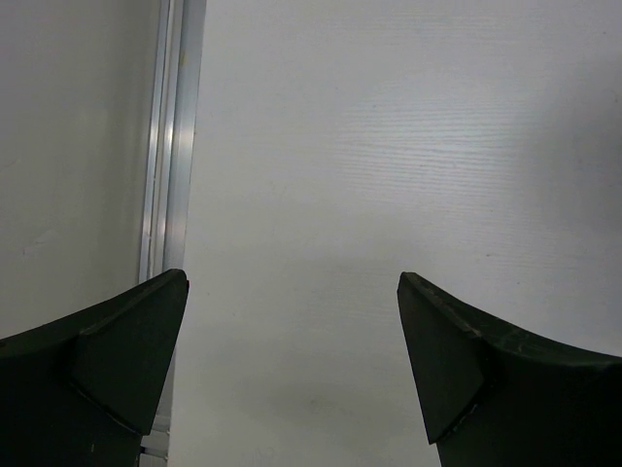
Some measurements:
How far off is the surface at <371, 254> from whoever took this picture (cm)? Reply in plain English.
I'd say 36.7 centimetres.
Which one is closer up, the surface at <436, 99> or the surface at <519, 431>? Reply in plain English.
That would be the surface at <519, 431>.
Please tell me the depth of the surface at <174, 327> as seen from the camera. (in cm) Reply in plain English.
That's 14.0 centimetres.
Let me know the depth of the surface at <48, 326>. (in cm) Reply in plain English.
That's 9.1 centimetres.
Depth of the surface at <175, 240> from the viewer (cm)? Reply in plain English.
The camera is 43.0 centimetres from the surface at <175, 240>.
